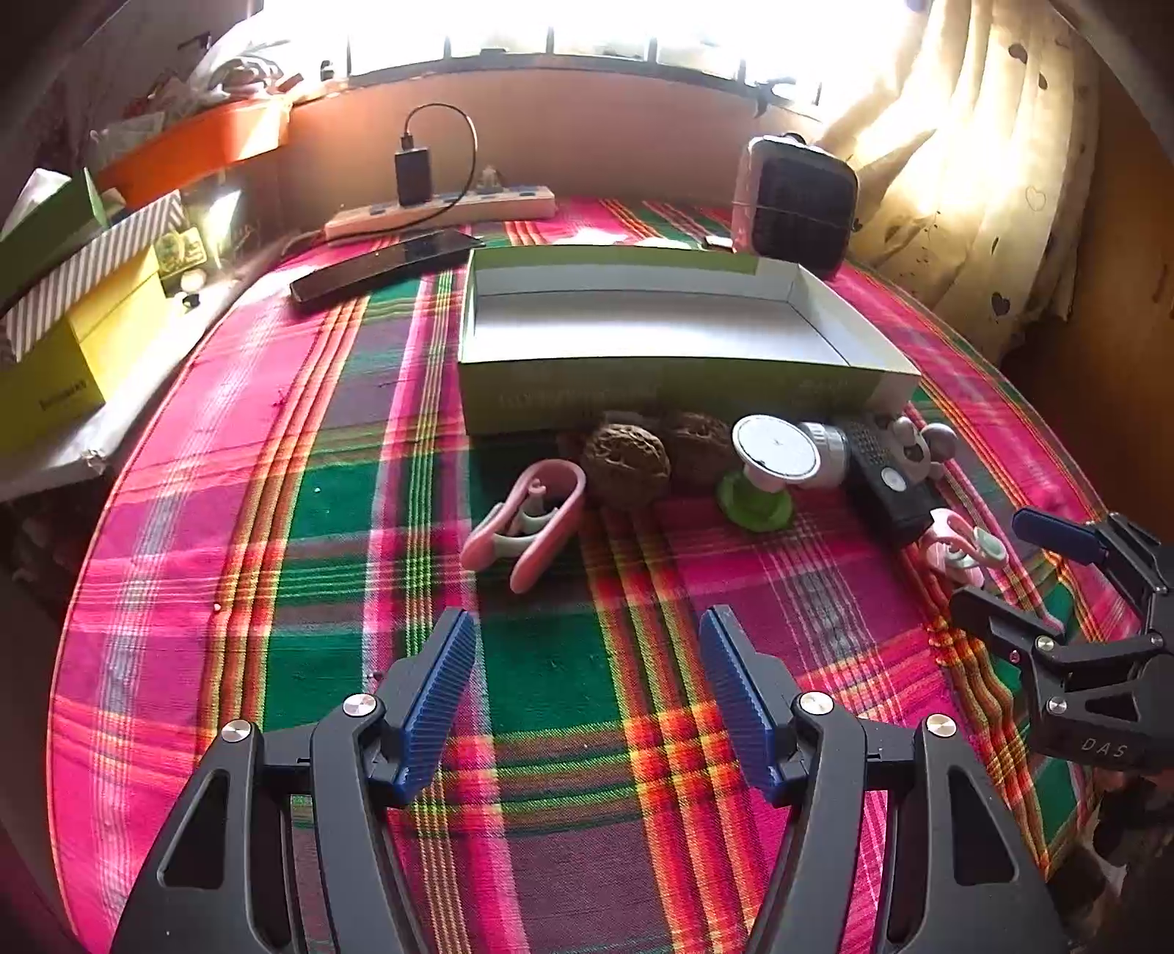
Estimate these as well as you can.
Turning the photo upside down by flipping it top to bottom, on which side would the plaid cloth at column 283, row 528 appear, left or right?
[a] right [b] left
b
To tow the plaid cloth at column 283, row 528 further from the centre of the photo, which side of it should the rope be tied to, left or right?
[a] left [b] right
a
